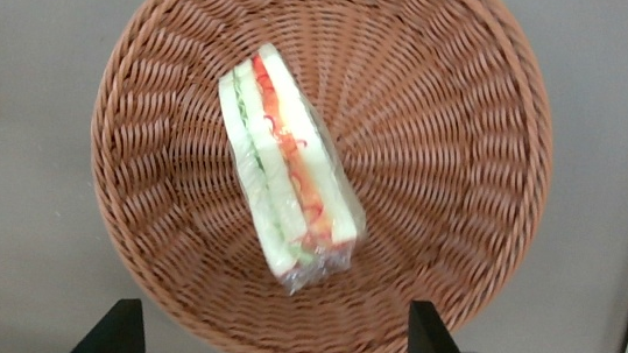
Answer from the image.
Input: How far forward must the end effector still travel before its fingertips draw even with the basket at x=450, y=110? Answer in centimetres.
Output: Around 17.3 cm forward.
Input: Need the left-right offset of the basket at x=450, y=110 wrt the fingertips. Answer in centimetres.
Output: For the basket at x=450, y=110: 11.1 cm right.
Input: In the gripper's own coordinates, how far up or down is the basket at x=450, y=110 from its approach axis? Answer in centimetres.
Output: You'd move 6.3 cm up.
